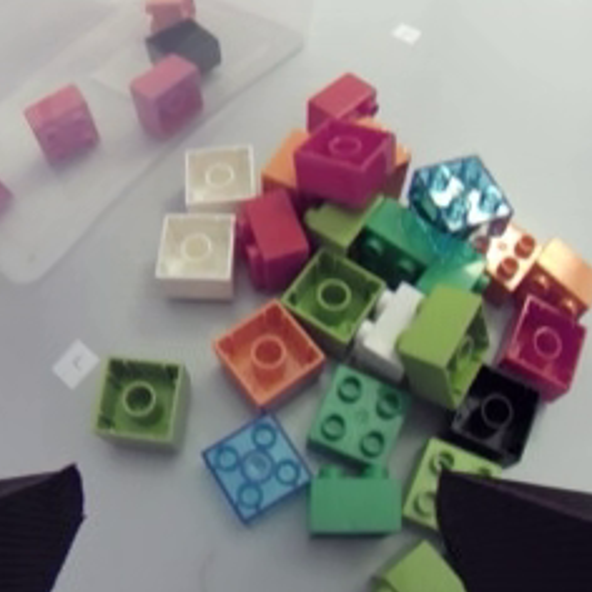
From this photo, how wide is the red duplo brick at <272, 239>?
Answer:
2.7 cm
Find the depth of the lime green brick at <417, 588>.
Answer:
17.3 cm
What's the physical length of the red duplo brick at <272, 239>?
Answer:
3.8 cm
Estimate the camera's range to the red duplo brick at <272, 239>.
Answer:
22.7 cm
